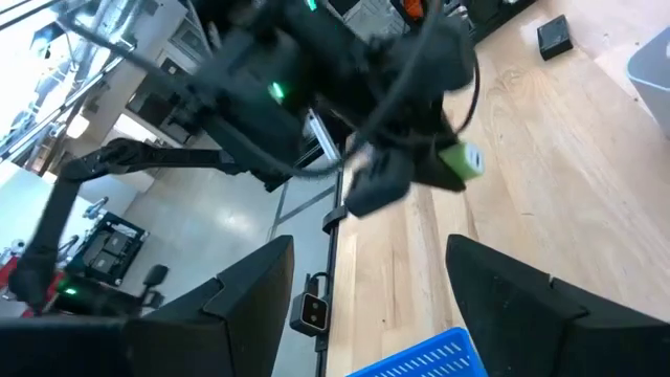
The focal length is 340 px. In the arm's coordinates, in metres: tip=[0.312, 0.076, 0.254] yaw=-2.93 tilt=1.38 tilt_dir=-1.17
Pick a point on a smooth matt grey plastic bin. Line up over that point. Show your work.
Smooth matt grey plastic bin: at (650, 61)
Spot straight below the gripper: below the image
Error right in the image ≈ 0.179 m
Error up in the image ≈ 0.210 m
Image right, in the arm's axes = (cos(yaw), sin(yaw)) = (cos(-2.93), sin(-2.93)) = (-0.978, -0.210)
Image up, in the arm's axes = (-sin(yaw), cos(yaw)) = (0.210, -0.978)
Move = error right × image right + error up × image up = 0.179 × (-0.978, -0.210) + 0.210 × (0.210, -0.978) = (-0.131, -0.243) m
Goal = tip + move = (0.312, 0.076) + (-0.131, -0.243) = (0.181, -0.167) m
Distance to move = √((-0.131)² + (-0.243)²) = 0.276 m
Lined up before the move (within 0.02 m)? 0.276 ≥ 0.02, so no
